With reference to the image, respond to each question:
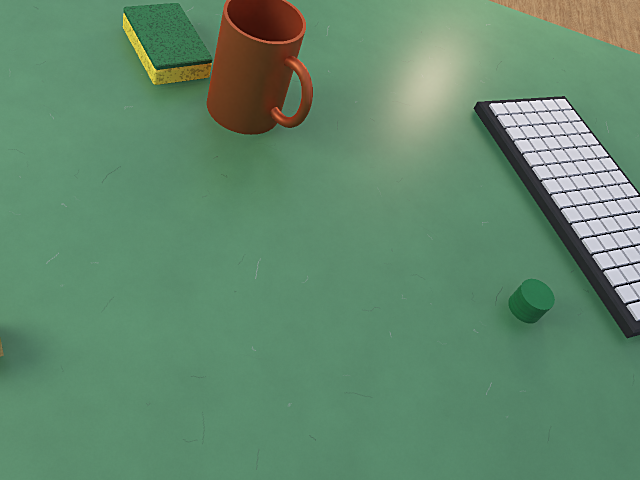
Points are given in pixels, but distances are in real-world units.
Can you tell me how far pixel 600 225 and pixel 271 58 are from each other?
0.37 metres

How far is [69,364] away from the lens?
467 mm

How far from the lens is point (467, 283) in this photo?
608mm

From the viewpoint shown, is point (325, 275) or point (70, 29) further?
point (70, 29)

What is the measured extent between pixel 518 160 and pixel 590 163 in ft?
0.29

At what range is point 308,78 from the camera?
58.4 cm

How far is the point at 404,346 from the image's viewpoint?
1.802 ft

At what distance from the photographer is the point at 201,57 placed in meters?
0.66

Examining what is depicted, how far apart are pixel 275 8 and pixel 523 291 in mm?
337

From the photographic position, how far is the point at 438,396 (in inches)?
20.85

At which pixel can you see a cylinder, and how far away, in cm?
[531,301], 58.4 cm

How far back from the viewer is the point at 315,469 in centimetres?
46.8

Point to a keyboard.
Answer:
[576,194]

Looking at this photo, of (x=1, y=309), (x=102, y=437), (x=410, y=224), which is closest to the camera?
(x=102, y=437)

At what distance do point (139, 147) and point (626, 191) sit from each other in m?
0.50

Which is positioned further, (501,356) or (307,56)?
(307,56)

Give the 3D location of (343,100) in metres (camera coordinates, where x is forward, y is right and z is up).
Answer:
(0.717, 0.025, 0.148)

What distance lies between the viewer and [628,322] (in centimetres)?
61.4

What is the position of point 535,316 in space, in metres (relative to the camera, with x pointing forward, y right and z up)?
(0.590, 0.188, -0.067)
